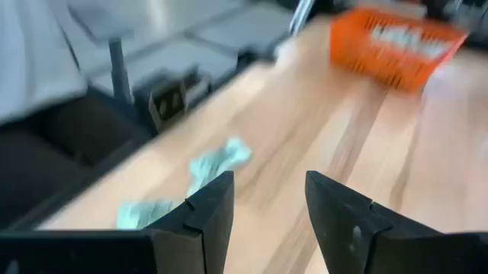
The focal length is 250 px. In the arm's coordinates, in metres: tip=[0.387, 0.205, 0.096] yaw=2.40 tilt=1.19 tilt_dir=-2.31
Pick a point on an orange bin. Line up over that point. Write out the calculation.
Orange bin: pixel (400, 68)
Going straight down, the gripper lands at: (258, 266)
Offset right in the picture ~ 0.187 m
Offset up in the picture ~ 0.224 m
Picture right, in the arm's axes = (cos(yaw), sin(yaw)) = (cos(2.40), sin(2.40)) = (-0.737, 0.675)
Picture up, in the arm's axes = (-sin(yaw), cos(yaw)) = (-0.675, -0.737)
Move = offset right * picture right + offset up * picture up = 0.187 * (-0.737, 0.675) + 0.224 * (-0.675, -0.737) = (-0.289, -0.039) m
Goal = tip + move = (0.387, 0.205) + (-0.289, -0.039) = (0.098, 0.166) m
Length of the move = sqrt((-0.289)**2 + (-0.039)**2) = 0.292 m
Lined up already (within 0.02 m)? 0.292 >= 0.02, so no
